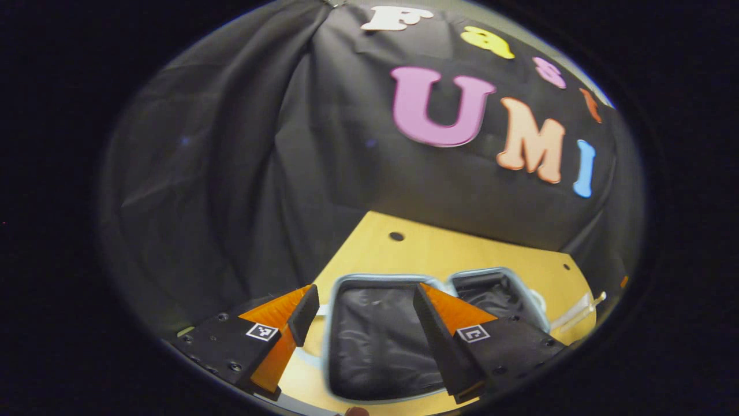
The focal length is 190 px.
### Compute the depth of the spot at pixel (276, 147) in camera coordinates.
1) 24.3in 2) 12.1in 3) 98.6in 4) 49.0in
1)

### Estimate the distance from the camera to the spot at pixel (358, 306).
1) 18.1in 2) 11.6in
2)

### Is the spot at pixel (462, 207) nearer to the point the photo was taken from than the spot at pixel (215, 207)?
1) No 2) Yes
1)

### Estimate how far from the lens the spot at pixel (501, 134) is.
1) 17.3in 2) 8.3in
1)

### Would the spot at pixel (456, 146) be more than 10in from the camera in this shot?
1) Yes 2) No
1)

### Depth to the spot at pixel (282, 204), please.
1) 10.2in 2) 28.3in 3) 6.1in 4) 17.0in
2)

### Distance, the spot at pixel (456, 146) to the spot at pixel (358, 306)?
1) 22.3in 2) 13.2in 3) 37.6in
1)

